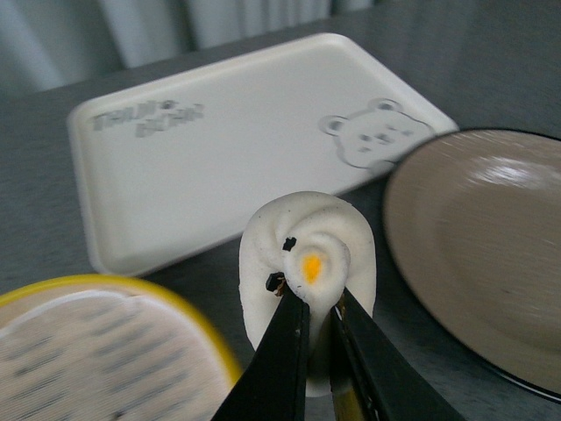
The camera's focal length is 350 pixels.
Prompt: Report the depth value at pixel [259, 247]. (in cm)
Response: 10.1 cm

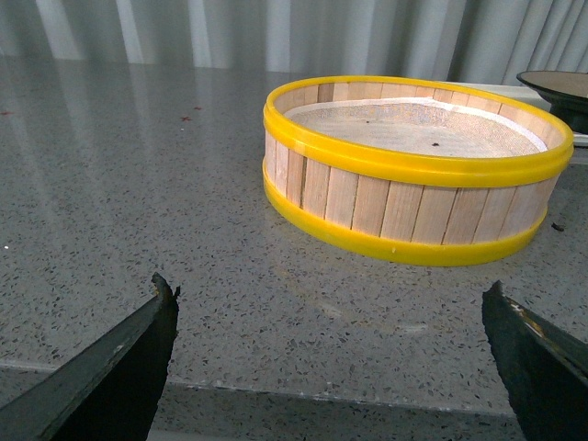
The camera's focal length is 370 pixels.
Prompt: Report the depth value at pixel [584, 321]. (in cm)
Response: 18.8 cm

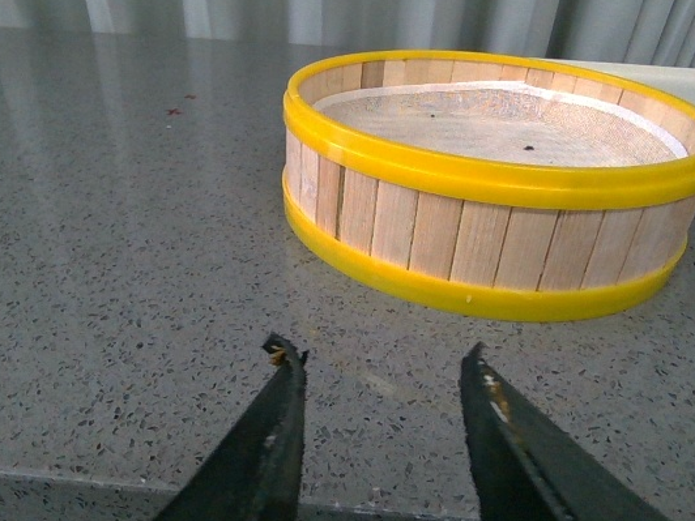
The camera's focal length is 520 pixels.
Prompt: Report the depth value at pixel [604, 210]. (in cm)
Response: 19.7 cm

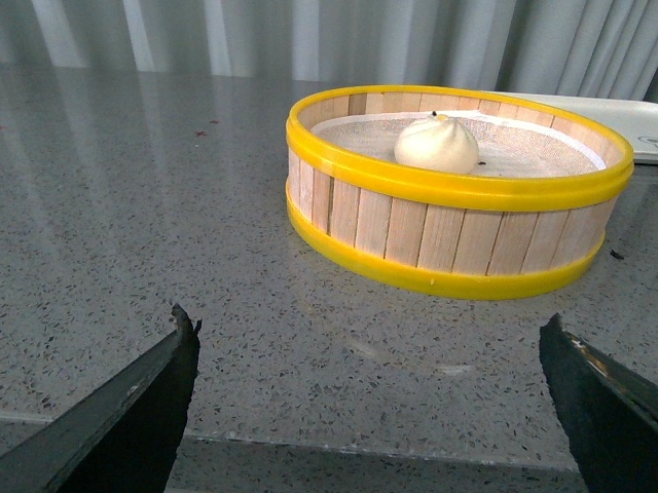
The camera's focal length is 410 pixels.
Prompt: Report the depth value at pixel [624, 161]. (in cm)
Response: 22.1 cm

